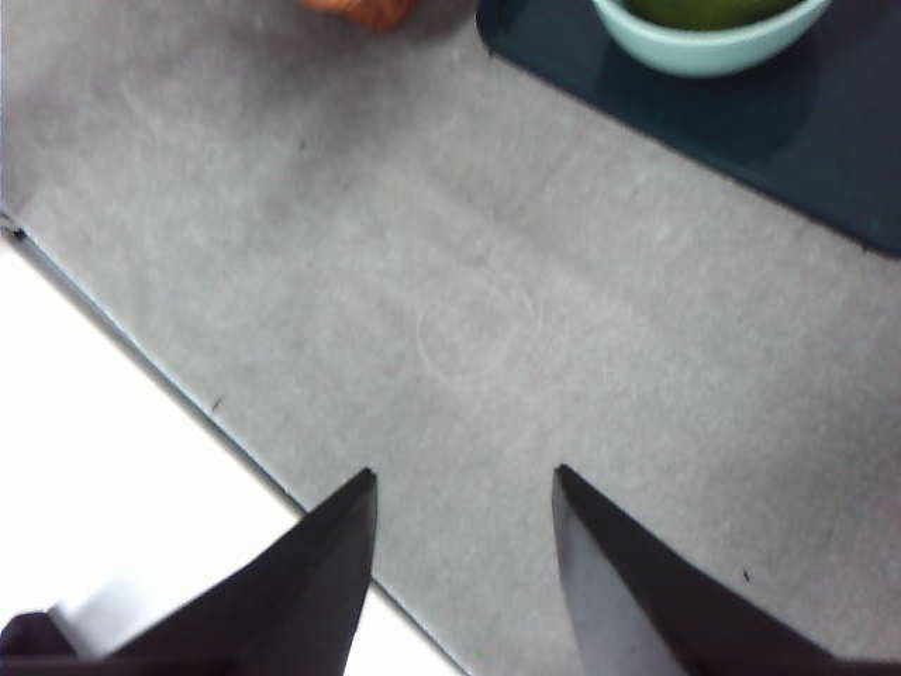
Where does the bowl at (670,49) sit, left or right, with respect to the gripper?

Right.

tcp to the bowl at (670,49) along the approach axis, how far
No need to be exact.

20 centimetres.

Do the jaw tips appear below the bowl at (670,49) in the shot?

Yes.

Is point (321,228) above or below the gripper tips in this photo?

Above.

